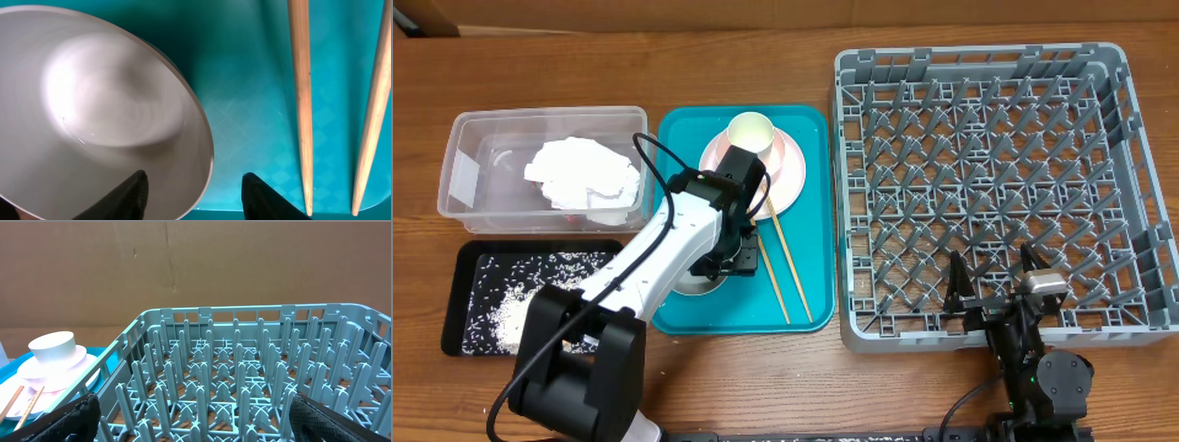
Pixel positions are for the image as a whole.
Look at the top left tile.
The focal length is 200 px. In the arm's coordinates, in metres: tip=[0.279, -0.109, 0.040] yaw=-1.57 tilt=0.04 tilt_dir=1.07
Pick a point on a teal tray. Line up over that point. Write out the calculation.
Teal tray: at (245, 91)
Where the gripper would land: (195, 166)
Offset right in the picture ≈ 0.029 m
Offset up in the picture ≈ 0.030 m
Picture right, in the arm's axes = (cos(yaw), sin(yaw)) = (cos(-1.57), sin(-1.57)) = (0.001, -1.000)
Picture up, in the arm's axes = (-sin(yaw), cos(yaw)) = (1.000, 0.001)
Move = offset right × picture right + offset up × picture up = 0.029 × (0.001, -1.000) + 0.030 × (1.000, 0.001) = (0.030, -0.029) m
New position = tip + move = (0.279, -0.109) + (0.030, -0.029) = (0.309, -0.138) m
Length of the move = √(0.030² + (-0.029)²) = 0.042 m
Lined up already (within 0.02 m)? 0.042 ≥ 0.02, so no
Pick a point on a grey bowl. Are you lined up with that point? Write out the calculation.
Grey bowl: at (92, 110)
Where the gripper would land: (195, 166)
Offset right in the picture ≈ -0.069 m
Offset up in the picture ≈ 0.016 m
Picture right, in the arm's axes = (cos(yaw), sin(yaw)) = (cos(-1.57), sin(-1.57)) = (0.001, -1.000)
Picture up, in the arm's axes = (-sin(yaw), cos(yaw)) = (1.000, 0.001)
Move = offset right × picture right + offset up × picture up = -0.069 × (0.001, -1.000) + 0.016 × (1.000, 0.001) = (0.016, 0.069) m
New position = tip + move = (0.279, -0.109) + (0.016, 0.069) = (0.295, -0.040) m
Length of the move = √(0.016² + 0.069²) = 0.071 m
Lined up (within 0.02 m)? 0.071 ≥ 0.02, so no
